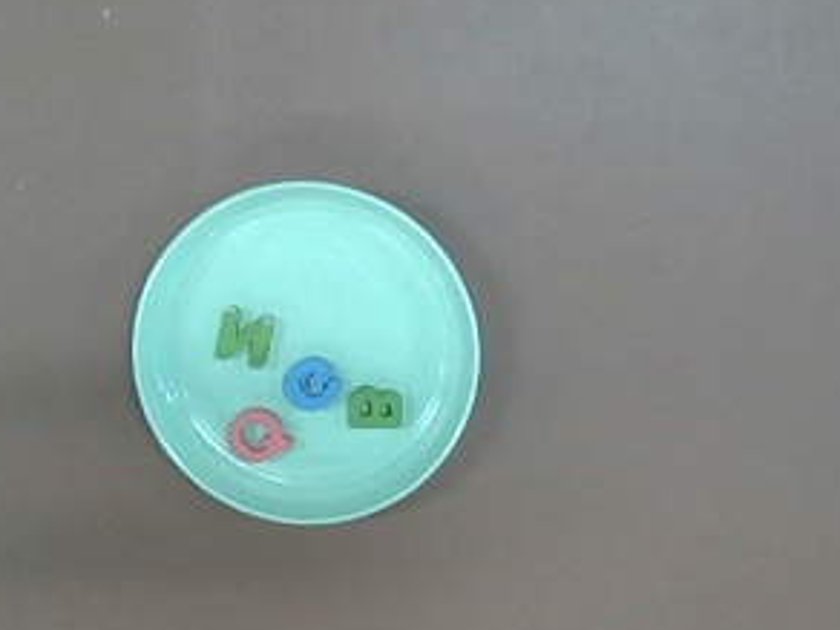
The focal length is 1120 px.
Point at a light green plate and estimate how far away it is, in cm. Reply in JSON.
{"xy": [309, 352], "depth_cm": 65.9}
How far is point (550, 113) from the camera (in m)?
0.634
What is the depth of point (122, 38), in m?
0.629
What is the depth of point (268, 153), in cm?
64.1
